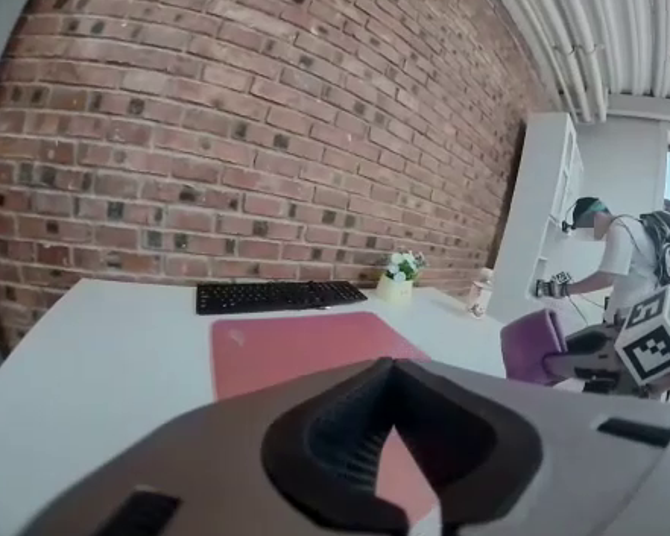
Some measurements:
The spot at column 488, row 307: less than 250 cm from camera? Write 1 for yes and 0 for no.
1
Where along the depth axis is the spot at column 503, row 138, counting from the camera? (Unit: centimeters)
About 97.8 cm
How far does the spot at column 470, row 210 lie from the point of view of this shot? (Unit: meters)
About 1.018 m
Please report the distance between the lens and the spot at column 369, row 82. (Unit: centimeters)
About 58.7 cm
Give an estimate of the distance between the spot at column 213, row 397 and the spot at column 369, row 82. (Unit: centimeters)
About 85.1 cm
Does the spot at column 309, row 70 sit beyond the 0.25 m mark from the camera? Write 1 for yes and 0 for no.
1
